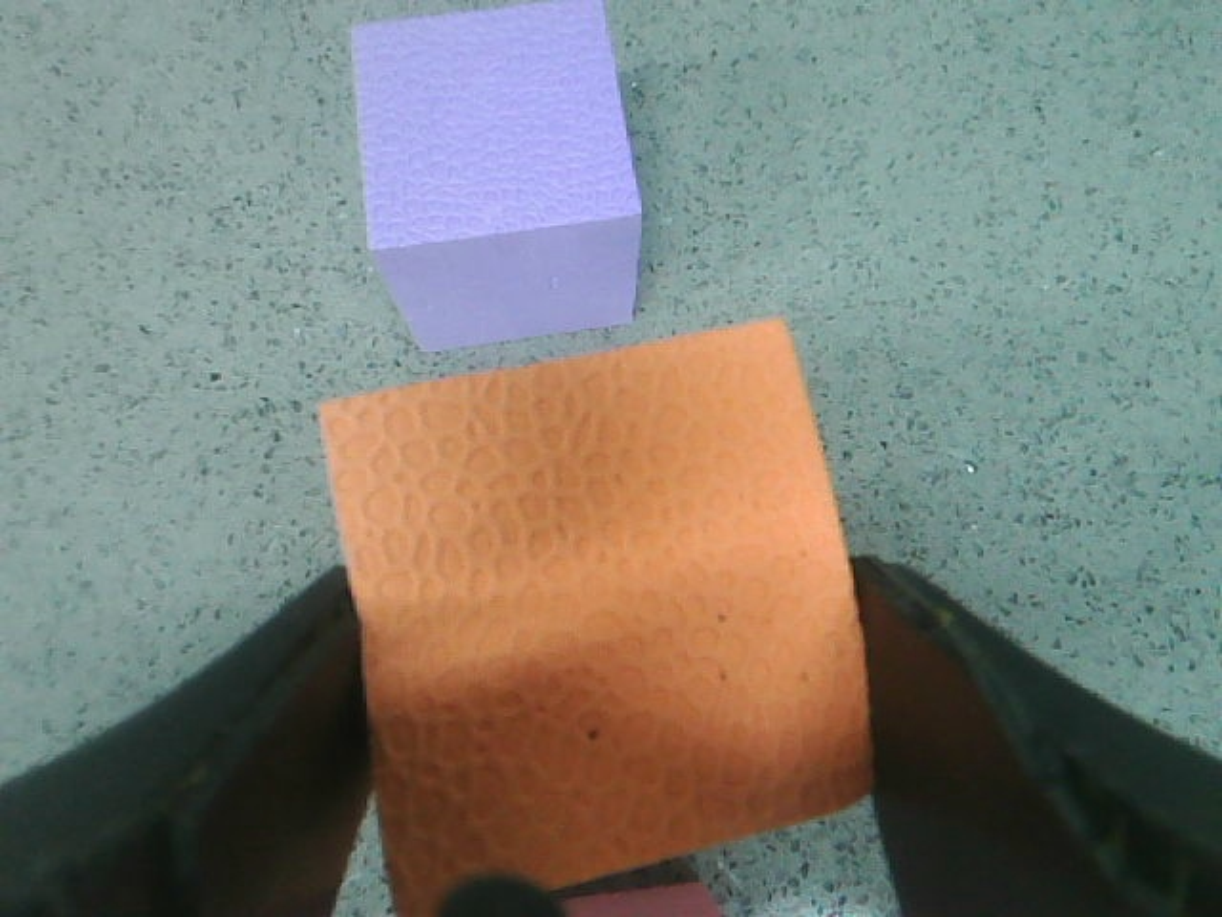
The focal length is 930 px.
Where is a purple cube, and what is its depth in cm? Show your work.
Location: (503, 199)
Endpoints: (365, 190), (630, 159)
Size in the image = sqrt((630 - 365)^2 + (190 - 159)^2) = 267 px
True size ≈ 5.9 cm
Depth = focal length * true size / size in the image = 930 * 5.9 / 267 = 20.6 cm
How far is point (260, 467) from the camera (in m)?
0.249
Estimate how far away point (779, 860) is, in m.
0.218
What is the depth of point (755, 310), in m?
0.263
